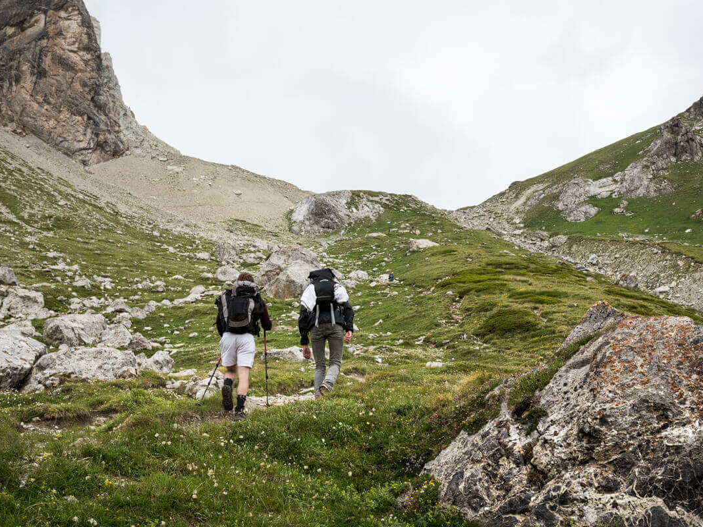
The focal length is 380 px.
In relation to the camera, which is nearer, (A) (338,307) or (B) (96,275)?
(A) (338,307)

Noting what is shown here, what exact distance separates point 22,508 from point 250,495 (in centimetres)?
332

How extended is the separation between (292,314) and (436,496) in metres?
33.1

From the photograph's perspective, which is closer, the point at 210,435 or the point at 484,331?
the point at 210,435

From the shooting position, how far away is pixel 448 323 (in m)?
33.9

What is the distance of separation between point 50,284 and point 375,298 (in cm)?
3440

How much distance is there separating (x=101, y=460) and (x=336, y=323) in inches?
281

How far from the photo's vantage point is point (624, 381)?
670 cm

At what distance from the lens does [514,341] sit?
26.4 m

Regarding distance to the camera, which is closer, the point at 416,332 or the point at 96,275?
the point at 416,332

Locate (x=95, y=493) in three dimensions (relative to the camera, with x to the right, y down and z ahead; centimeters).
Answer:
(-431, 390, 656)

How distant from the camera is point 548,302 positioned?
34.6 meters

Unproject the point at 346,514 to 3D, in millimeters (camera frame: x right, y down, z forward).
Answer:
(-82, 4610, 6904)

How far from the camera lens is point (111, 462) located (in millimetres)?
7697

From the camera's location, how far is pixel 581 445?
644cm

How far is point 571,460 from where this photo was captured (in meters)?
6.40

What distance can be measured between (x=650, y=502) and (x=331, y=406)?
735cm

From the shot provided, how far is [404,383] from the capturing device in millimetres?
15723

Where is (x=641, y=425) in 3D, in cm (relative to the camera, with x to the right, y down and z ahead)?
(490, 274, 614)

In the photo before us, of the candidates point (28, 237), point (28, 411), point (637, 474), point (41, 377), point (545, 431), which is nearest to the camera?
point (637, 474)

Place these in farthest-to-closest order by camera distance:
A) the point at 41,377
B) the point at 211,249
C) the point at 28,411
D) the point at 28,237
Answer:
the point at 211,249, the point at 28,237, the point at 41,377, the point at 28,411

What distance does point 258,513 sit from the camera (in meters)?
6.59

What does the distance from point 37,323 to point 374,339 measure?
26837 millimetres
